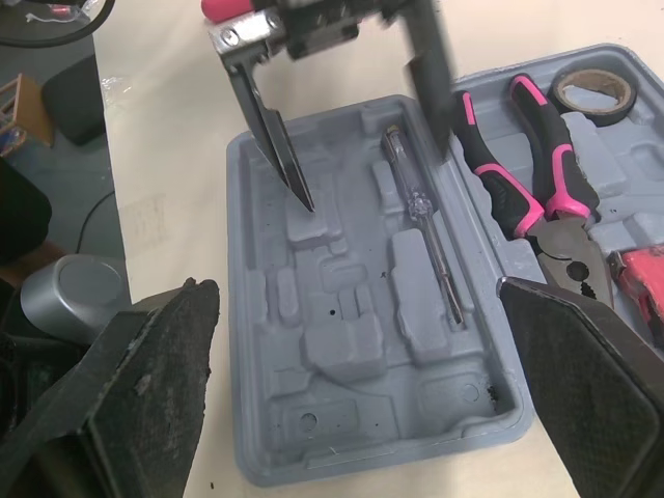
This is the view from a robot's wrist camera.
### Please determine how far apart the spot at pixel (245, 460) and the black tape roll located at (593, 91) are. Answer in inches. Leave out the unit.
11.1

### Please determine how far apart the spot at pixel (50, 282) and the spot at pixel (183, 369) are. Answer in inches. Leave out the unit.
14.5

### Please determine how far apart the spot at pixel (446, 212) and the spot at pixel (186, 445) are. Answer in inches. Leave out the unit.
6.4

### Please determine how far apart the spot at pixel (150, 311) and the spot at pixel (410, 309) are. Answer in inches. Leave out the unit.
5.4

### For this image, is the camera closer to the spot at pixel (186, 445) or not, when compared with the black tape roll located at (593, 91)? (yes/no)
yes

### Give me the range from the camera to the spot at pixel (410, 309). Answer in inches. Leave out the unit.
7.4

